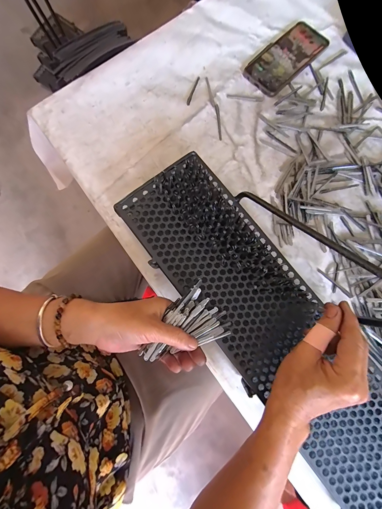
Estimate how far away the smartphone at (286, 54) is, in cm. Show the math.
Opposite edges: (255, 85), (316, 30)
True size across the line of sight ~ 15.7 cm
Size in pixels = sqrt((316 - 255)**2 + (85 - 30)**2) = 82 px
Focal length ~ 240 px
Distance from the camera = focal length * true size / size in pixels = 240 * 15.7 / 82 = 46.0 cm
